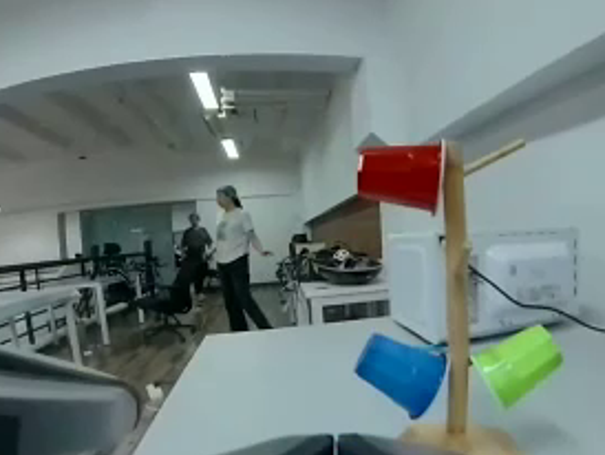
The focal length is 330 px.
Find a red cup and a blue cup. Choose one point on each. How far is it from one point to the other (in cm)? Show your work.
Red cup: at (398, 173), depth ≈ 28.7 cm
Blue cup: at (407, 374), depth ≈ 29.4 cm
Gap in the image plane ≈ 18.3 cm
Depth gap = 29.4 - 28.7 = 0.7 cm
Straight-line distance = √(gap in the image plane² + depth gap²) = √(18.3² + 0.7²) = 18.3 cm
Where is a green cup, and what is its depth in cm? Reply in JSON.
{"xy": [522, 363], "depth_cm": 28.1}
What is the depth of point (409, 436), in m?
0.375
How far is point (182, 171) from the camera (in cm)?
523.9
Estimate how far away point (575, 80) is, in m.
0.820
